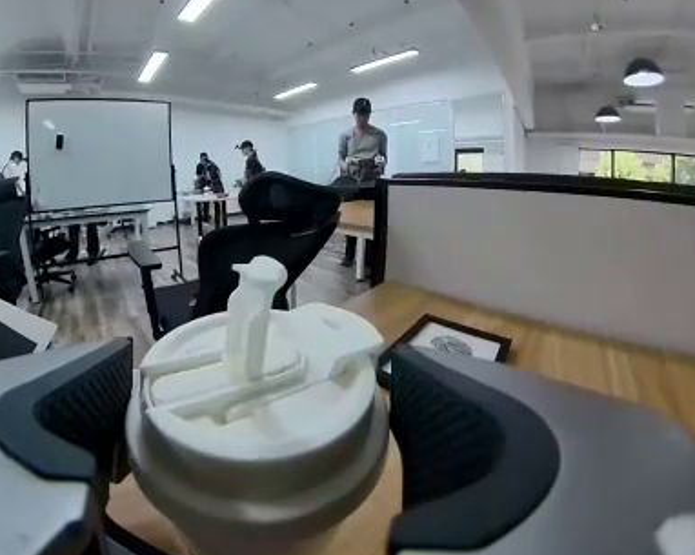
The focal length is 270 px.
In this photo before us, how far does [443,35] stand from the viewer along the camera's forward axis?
3949 millimetres

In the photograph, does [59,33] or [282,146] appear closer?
[59,33]

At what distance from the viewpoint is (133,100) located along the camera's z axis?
146.4 cm

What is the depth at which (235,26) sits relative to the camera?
3065mm

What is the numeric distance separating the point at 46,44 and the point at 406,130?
6.73m

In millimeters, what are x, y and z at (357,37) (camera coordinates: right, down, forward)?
(504, -4403, 4088)

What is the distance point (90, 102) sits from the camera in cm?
119.3

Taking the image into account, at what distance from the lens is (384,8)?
10.559 feet

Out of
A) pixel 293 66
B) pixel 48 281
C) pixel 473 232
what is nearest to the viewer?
pixel 473 232

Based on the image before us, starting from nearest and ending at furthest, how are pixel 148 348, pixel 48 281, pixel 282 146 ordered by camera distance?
pixel 148 348 < pixel 48 281 < pixel 282 146

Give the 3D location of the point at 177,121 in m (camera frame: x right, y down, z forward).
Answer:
(-3.306, -3.128, 4.184)

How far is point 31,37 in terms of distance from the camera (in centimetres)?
118.8

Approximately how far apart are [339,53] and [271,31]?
1.66 m

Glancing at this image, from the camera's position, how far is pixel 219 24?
9.486 feet

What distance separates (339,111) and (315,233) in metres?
5.84

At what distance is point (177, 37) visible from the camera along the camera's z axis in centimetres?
287.1

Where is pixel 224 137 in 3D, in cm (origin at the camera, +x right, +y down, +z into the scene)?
(-257.7, -305.6, 504.6)

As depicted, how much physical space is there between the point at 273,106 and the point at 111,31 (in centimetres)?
400.7

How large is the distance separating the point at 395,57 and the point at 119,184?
4.33 metres

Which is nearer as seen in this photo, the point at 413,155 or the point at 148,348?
the point at 148,348

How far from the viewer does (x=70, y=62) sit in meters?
2.08

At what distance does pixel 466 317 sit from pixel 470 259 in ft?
0.41

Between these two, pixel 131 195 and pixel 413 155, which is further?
pixel 413 155
